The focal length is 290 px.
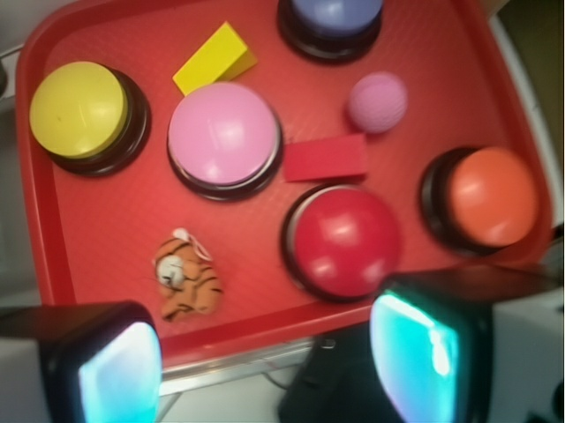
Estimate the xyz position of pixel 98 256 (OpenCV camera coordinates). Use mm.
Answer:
(-131, 32, 219)

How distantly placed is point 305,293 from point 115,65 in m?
0.24

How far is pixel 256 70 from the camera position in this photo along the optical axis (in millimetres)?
240

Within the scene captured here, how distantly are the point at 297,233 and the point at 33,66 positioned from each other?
0.840 feet

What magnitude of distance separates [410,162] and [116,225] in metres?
0.24

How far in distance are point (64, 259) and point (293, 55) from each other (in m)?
0.25

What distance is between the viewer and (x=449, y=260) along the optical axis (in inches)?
8.93

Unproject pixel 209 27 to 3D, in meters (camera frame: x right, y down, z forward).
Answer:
(-0.051, -0.162, 0.242)

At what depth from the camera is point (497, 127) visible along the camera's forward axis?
246 mm

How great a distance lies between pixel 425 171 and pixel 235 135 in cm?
15.8

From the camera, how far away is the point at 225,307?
218 millimetres

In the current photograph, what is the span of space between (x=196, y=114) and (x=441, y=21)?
0.825ft

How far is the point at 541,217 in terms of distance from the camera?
222 mm

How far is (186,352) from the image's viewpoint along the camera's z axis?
0.20 metres

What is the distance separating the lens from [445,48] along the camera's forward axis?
0.832ft

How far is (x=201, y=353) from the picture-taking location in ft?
0.64

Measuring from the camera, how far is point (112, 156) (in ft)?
0.70

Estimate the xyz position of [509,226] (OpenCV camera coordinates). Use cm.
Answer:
(17.2, 0.7, 19.5)
